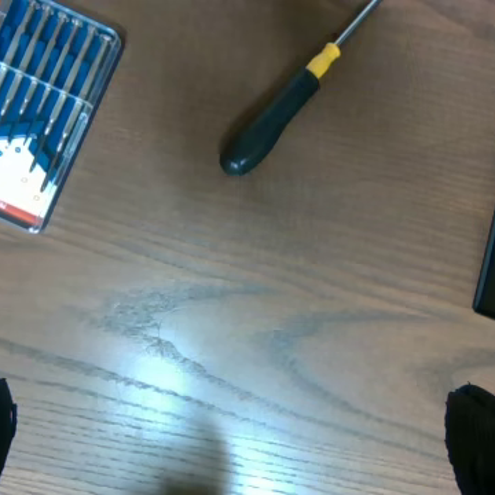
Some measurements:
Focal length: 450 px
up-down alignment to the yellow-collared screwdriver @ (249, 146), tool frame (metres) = 0.010 up
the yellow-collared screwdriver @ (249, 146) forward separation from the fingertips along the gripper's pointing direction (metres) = 0.192
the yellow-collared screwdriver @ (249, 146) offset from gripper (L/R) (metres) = 0.010 right
